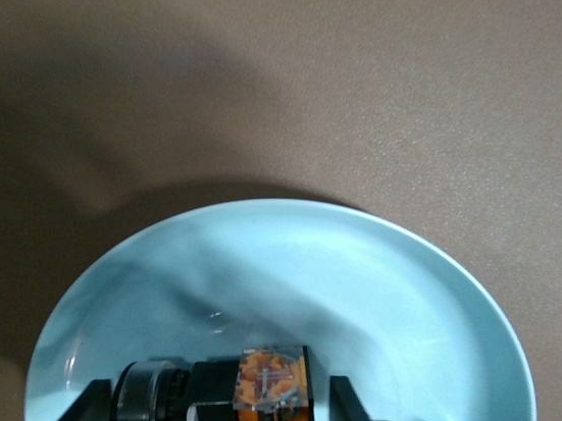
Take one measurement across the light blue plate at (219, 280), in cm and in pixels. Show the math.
Real size ≈ 15.9 cm
Opposite edges: (63, 297), (528, 370)
Size in the image = sqrt((528 - 63)^2 + (370 - 297)^2) = 471 px
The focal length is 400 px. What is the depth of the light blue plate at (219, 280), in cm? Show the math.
Distance from the camera = focal length * real size / size in the image = 400 * 15.9 / 471 = 13.5 cm
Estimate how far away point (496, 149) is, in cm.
13.2
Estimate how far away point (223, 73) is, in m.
0.130
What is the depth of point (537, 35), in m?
0.122
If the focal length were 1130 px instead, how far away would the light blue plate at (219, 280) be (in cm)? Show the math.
Distance from the camera = focal length * real size / size in the image = 1130 * 15.9 / 471 = 38.1 cm
